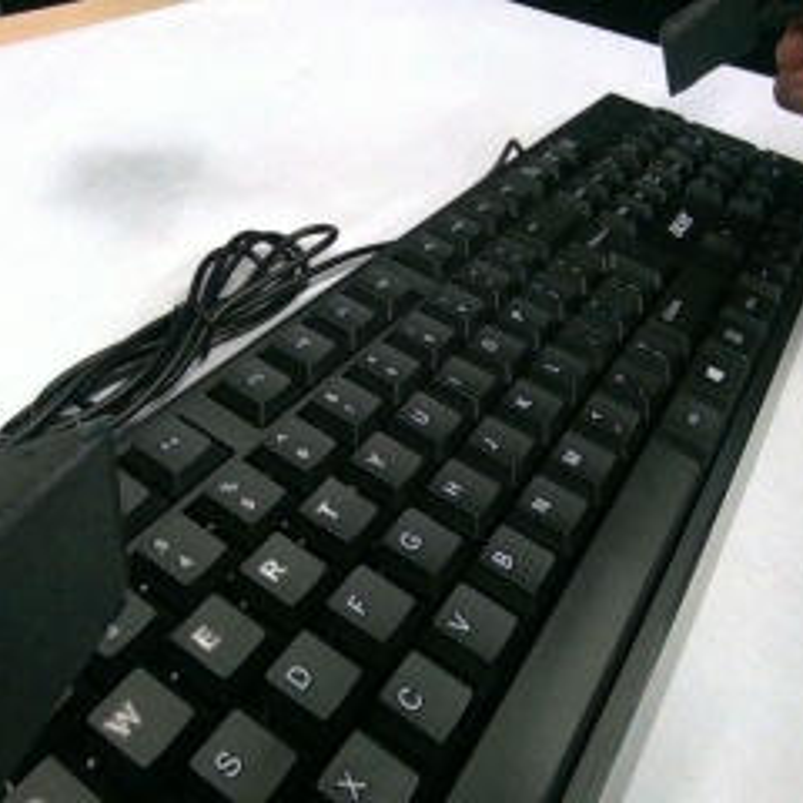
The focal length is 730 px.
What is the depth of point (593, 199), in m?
0.284
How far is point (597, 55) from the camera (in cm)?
48.5
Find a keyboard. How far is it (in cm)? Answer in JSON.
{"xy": [423, 493], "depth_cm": 16.9}
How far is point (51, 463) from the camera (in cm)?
7.5
